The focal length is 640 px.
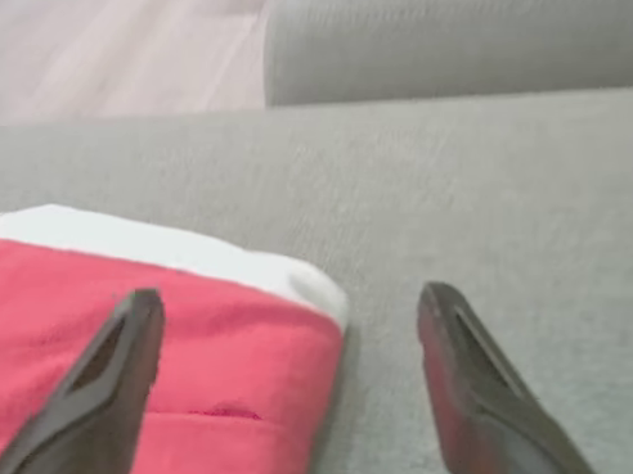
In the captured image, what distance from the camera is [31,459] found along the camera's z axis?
2.88 inches

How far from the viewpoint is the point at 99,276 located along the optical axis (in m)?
0.21

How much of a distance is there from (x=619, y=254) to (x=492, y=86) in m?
0.27

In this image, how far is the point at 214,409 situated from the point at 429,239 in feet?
0.38

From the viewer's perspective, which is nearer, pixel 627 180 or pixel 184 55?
pixel 627 180

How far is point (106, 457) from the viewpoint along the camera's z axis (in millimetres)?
81

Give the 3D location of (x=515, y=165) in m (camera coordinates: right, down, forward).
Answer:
(0.084, -0.030, 0.274)

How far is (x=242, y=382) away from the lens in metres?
0.18

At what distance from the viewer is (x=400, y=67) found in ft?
1.58

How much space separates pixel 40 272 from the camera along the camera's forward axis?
0.713 ft

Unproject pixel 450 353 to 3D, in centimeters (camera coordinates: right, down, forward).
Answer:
(1.9, 1.7, 9.1)

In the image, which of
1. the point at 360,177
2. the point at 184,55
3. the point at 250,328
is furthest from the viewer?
the point at 184,55

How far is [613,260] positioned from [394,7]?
308 millimetres

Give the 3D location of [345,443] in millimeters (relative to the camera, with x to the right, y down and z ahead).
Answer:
(9, 65, 198)

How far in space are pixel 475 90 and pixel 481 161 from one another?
8.08 inches

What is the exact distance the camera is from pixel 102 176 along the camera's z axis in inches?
13.61

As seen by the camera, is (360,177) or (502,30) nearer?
(360,177)

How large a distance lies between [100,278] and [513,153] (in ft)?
0.59

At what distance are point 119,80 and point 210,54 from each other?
0.602ft

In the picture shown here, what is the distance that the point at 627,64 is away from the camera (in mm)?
432

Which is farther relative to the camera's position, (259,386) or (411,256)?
(411,256)

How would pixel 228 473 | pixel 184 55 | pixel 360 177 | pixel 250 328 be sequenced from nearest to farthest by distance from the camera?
1. pixel 228 473
2. pixel 250 328
3. pixel 360 177
4. pixel 184 55

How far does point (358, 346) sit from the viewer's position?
0.22 meters
